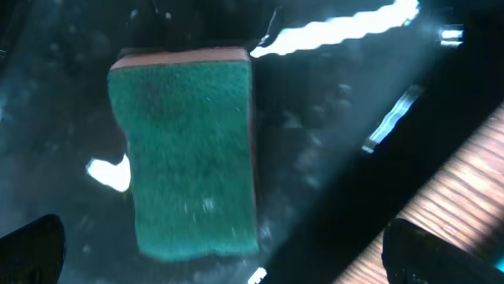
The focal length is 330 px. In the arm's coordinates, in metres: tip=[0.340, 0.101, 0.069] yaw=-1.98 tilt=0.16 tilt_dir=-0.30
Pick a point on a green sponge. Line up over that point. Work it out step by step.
Green sponge: at (179, 94)
Going straight down, the gripper lands at: (224, 167)
Error right in the image ~ -0.018 m
Error up in the image ~ 0.031 m
Image right, in the arm's axes = (cos(yaw), sin(yaw)) = (cos(-1.98), sin(-1.98)) = (-0.398, -0.917)
Image up, in the arm's axes = (-sin(yaw), cos(yaw)) = (0.917, -0.398)
Move = error right * image right + error up * image up = -0.018 * (-0.398, -0.917) + 0.031 * (0.917, -0.398) = (0.036, 0.004) m
New position = tip + move = (0.340, 0.101) + (0.036, 0.004) = (0.376, 0.105) m
Length of the move = sqrt(0.036**2 + 0.004**2) = 0.036 m
Lined up before moving (within 0.02 m)? 0.036 >= 0.02, so no
